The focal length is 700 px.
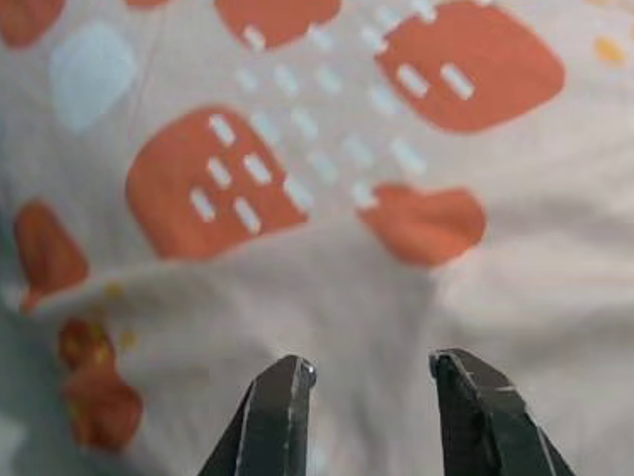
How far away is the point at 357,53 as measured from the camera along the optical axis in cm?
30.1

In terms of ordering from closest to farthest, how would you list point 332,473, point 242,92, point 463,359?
point 463,359
point 332,473
point 242,92

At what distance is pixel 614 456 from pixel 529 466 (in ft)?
0.580

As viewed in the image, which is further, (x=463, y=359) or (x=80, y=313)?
(x=80, y=313)

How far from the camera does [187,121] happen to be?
295mm

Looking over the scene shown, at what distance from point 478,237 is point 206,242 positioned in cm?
10.1

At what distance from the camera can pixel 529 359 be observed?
0.744 feet

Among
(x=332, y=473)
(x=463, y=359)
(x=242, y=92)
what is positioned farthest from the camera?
(x=242, y=92)

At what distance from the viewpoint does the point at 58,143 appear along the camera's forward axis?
31.3 cm

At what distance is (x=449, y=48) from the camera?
295 millimetres

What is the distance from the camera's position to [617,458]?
229mm

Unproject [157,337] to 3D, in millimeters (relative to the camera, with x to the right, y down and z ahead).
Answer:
(-59, 37, 255)

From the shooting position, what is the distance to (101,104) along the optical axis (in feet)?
1.021

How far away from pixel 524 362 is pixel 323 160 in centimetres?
10.7

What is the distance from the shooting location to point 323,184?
0.265m

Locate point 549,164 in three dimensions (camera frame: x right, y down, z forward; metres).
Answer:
(0.087, -0.028, 0.261)

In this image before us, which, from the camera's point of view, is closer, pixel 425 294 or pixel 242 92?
pixel 425 294

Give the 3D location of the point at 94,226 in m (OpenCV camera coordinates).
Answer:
(-0.093, -0.004, 0.291)

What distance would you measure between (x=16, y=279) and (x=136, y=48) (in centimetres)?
12.2

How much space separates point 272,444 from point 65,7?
32.2cm

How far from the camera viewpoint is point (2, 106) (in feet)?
1.114

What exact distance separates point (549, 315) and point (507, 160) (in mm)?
64
